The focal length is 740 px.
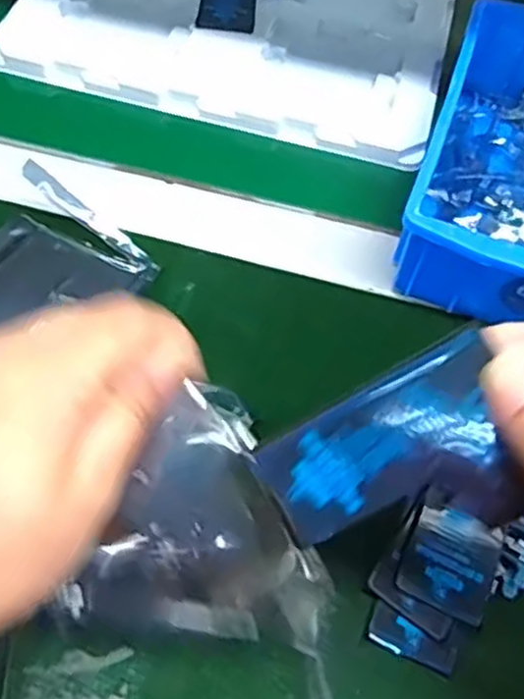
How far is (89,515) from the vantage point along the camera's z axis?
20.9 cm

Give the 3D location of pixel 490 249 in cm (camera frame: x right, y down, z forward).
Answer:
(10.1, -4.4, 32.5)

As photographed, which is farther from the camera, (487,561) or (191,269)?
(191,269)

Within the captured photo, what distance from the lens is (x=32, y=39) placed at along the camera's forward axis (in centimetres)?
45.4

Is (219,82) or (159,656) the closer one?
(159,656)

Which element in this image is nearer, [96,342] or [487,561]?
[96,342]

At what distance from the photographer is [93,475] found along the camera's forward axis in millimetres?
208

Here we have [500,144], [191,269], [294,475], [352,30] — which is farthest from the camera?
[352,30]

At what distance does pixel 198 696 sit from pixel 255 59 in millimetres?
365

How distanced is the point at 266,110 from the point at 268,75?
0.034 metres

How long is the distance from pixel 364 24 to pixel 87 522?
412mm

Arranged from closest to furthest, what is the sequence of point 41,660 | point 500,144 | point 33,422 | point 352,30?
point 33,422 → point 41,660 → point 500,144 → point 352,30

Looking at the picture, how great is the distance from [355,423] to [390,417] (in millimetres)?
10

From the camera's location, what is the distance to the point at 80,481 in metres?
0.204

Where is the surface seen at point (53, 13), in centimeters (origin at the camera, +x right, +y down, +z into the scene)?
(-13.9, -22.4, 47.5)

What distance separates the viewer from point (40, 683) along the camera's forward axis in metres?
0.285

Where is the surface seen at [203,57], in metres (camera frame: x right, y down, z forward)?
(-0.038, -0.188, 0.461)

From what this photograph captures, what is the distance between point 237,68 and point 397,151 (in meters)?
0.119

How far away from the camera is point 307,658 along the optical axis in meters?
0.298

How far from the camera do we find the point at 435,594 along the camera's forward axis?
298mm

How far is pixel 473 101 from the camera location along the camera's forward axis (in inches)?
17.96

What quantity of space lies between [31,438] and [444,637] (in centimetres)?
18.8

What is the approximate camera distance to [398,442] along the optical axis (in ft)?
0.707
